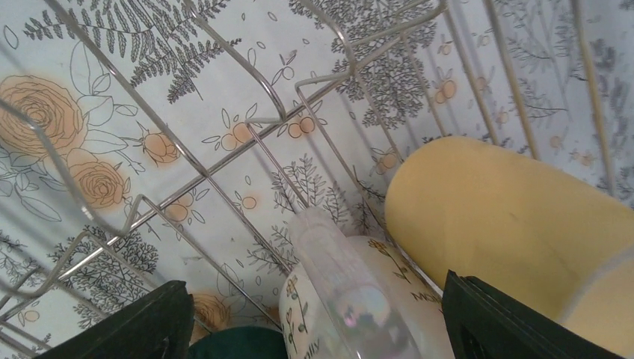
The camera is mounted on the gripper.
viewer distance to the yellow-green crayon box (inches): Yellow-green crayon box not found.
camera-to-surface at (596, 120) distance (inches): 10
the glossy white flower-printed mug camera depth (inches): 6
the orange-yellow mug at (508, 217) camera distance (inches): 5
